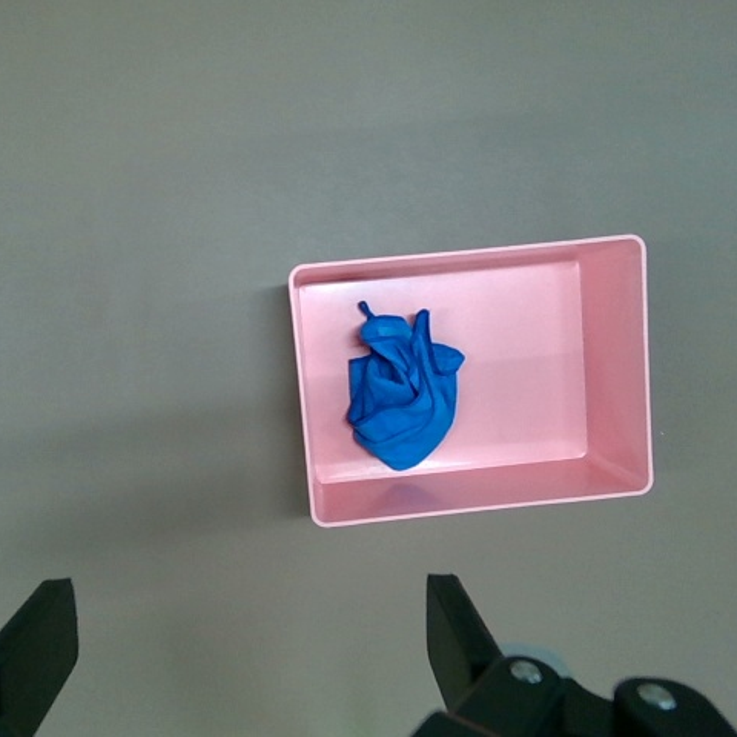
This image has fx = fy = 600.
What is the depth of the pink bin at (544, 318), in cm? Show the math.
True span ≈ 33.4 cm
Opposite edges: (301, 397), (647, 365)
Span in pixels = √((647 - 301)² + (397 - 365)²) = 347 px
Distance = focal length · true span / span in pixels = 600 · 33.4 / 347 = 57.8 cm
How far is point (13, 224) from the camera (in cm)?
61.1
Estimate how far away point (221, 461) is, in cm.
64.1
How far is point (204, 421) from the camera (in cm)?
63.6
